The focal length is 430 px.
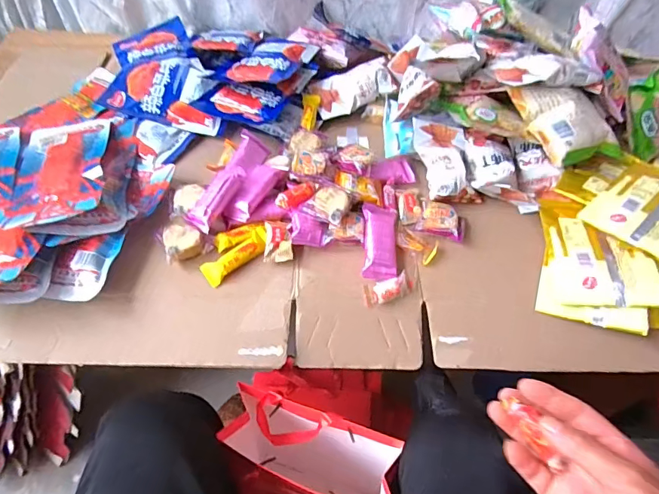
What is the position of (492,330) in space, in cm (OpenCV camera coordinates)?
(17.5, 8.9, 46.1)

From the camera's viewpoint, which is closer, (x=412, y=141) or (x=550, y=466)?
(x=550, y=466)

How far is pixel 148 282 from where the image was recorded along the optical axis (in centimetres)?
46.7

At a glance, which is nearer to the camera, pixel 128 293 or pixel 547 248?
pixel 128 293

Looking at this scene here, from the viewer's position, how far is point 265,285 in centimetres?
47.0

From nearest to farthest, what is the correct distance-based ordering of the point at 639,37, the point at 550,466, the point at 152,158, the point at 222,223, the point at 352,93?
the point at 550,466
the point at 222,223
the point at 152,158
the point at 352,93
the point at 639,37

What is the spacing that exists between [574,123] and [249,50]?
18.25 inches

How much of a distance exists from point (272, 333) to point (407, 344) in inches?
5.71

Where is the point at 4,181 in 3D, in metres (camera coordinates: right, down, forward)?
(-0.382, -0.078, 0.506)

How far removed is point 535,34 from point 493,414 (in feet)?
1.712

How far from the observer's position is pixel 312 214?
500mm

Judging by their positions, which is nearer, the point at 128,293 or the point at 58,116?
the point at 128,293

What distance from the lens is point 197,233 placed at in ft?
1.586

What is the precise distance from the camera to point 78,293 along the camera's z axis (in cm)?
43.4

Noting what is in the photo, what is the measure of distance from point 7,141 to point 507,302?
648mm

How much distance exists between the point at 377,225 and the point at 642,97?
1.323 ft

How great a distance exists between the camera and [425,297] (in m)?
0.475

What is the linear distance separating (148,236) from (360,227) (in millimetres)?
243

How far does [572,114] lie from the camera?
1.675 ft

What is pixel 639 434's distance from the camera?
2.520 feet

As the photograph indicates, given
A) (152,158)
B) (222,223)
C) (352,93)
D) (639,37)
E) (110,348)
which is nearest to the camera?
(110,348)

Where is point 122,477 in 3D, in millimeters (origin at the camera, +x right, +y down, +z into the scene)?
(-157, 175, 326)

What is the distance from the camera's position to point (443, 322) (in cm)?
46.2
